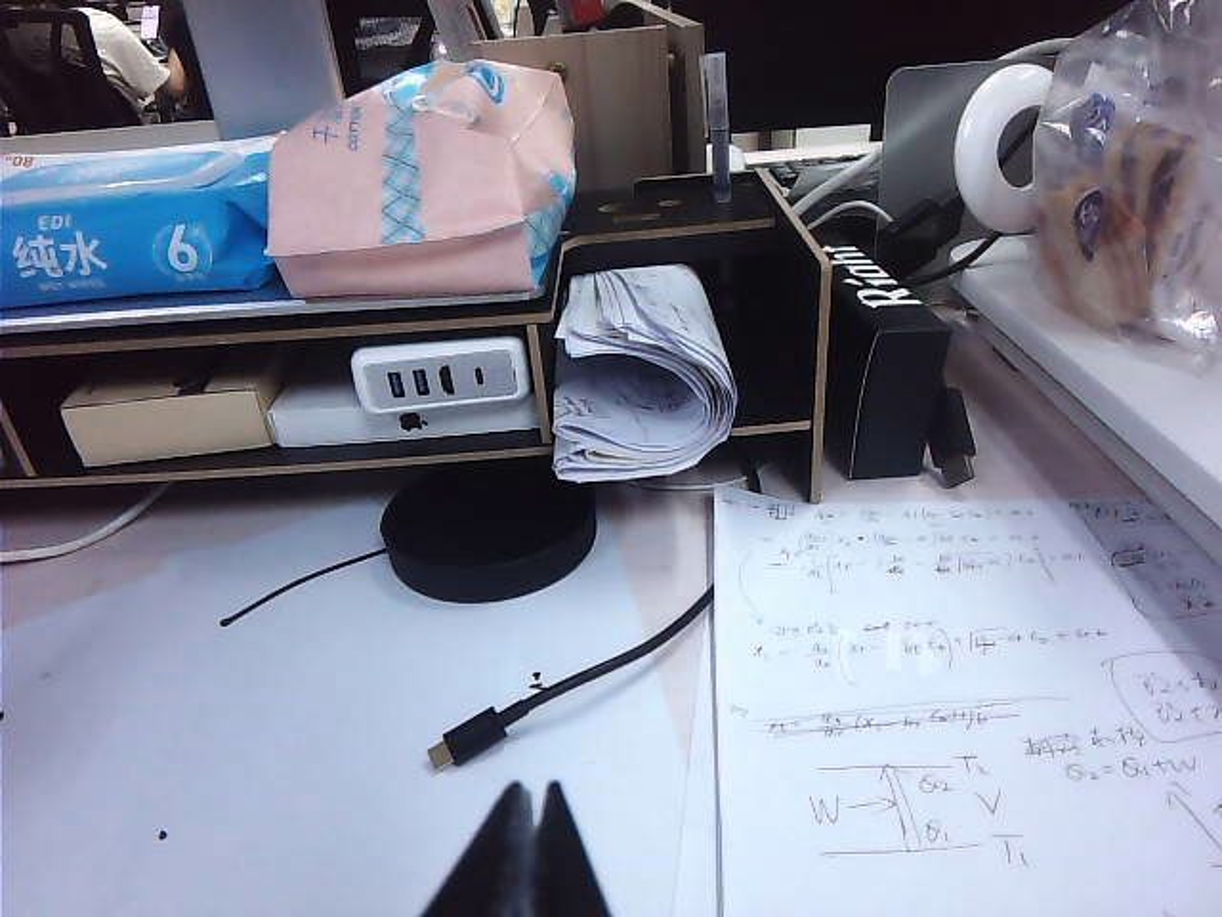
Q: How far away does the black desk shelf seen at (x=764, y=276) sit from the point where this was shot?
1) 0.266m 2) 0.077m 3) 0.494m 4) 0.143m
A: 3
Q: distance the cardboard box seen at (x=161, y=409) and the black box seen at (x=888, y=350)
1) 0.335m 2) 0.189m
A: 1
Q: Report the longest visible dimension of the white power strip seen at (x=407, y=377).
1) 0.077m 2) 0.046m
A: 1
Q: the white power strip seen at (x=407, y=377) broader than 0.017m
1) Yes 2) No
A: 1
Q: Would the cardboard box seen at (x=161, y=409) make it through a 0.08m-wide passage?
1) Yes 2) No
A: 1
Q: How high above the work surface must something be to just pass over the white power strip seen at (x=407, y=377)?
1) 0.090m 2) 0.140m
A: 1
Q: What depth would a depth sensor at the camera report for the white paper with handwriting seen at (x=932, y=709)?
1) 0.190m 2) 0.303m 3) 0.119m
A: 2
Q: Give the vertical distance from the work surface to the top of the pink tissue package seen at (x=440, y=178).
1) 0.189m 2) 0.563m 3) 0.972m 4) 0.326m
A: 1
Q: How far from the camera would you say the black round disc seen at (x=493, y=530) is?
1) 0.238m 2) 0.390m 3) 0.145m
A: 2
